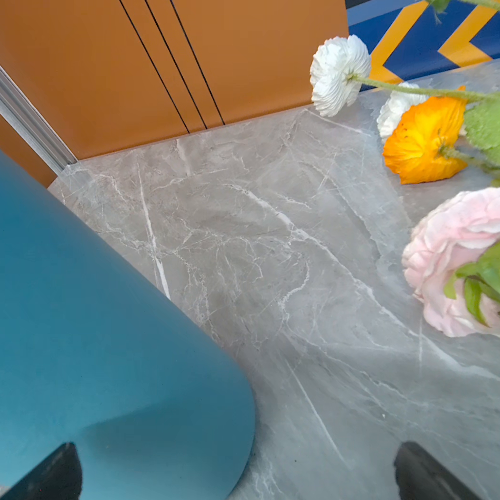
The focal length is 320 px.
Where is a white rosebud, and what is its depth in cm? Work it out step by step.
Location: (341, 58)
Edge pixels: (310, 78), (370, 73)
Size in pixels = √((370 − 310)² + (78 − 73)²) = 60 px
Actual size ≈ 5.5 cm
Depth = focal length × actual size / size in pixels = 320 × 5.5 / 60 = 29.3 cm
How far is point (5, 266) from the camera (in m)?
0.085
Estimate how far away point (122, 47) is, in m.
0.473
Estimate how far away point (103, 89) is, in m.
0.544
